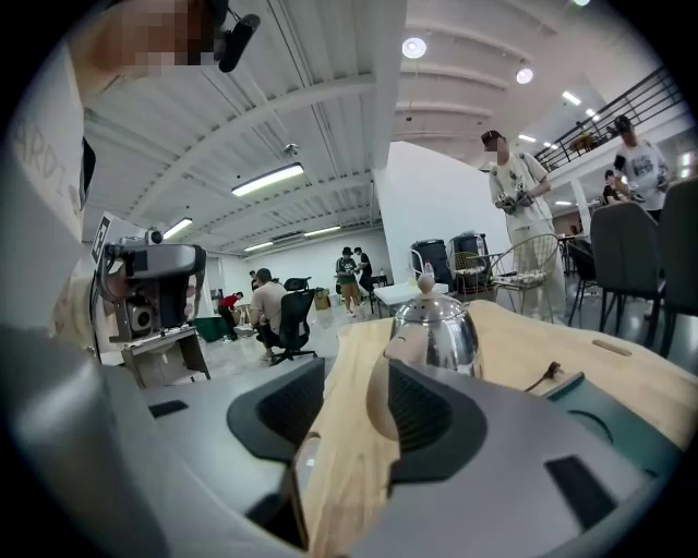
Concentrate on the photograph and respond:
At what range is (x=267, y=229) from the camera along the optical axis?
452.0cm

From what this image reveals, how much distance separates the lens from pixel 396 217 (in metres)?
2.620

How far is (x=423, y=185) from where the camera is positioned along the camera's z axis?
284.9cm

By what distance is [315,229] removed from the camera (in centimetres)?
470.4

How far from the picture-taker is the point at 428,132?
190.01 inches

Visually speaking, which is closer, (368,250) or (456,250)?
(456,250)

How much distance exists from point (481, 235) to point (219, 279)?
23.572ft

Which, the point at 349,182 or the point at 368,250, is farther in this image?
the point at 368,250

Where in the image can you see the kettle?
(436, 332)

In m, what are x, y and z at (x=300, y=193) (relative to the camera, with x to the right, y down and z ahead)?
(-1.026, -1.725, 3.031)

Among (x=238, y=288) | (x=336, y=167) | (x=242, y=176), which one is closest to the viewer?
(x=242, y=176)

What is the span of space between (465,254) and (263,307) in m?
3.163

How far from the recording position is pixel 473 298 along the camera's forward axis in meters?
2.099

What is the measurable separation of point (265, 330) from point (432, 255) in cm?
266.4

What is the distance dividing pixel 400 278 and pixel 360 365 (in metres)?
2.379

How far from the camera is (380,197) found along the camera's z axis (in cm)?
257.3

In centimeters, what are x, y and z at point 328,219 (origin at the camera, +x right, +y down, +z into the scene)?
(-66.0, -174.2, 465.6)

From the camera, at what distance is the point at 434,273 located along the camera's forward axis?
8.220 feet
